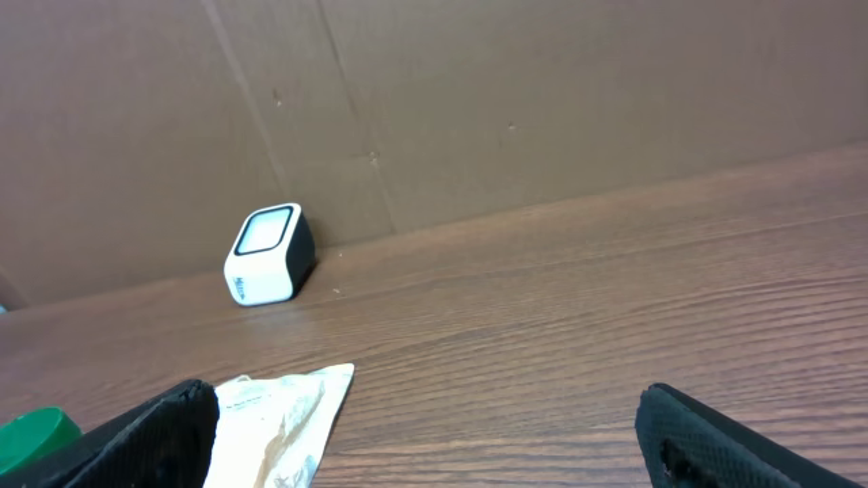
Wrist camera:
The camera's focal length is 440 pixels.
Operator: The gripper needs to line up with the green-lidded jar located at (44, 429); what side-to-side move does that take?
(a) left by 26.2 cm
(b) right by 26.2 cm
Robot: a
Operator: Along the gripper frame's vertical axis, how far is the green-lidded jar located at (44, 429) from where the gripper points?
(a) up by 16.7 cm
(b) down by 16.7 cm
Robot: b
Operator: Looking down the gripper's axis, how far ahead of the tips is the green-lidded jar located at (44, 429)?
(a) 114.5 cm
(b) 57.1 cm
(c) 28.5 cm
(d) 14.2 cm
Robot: d
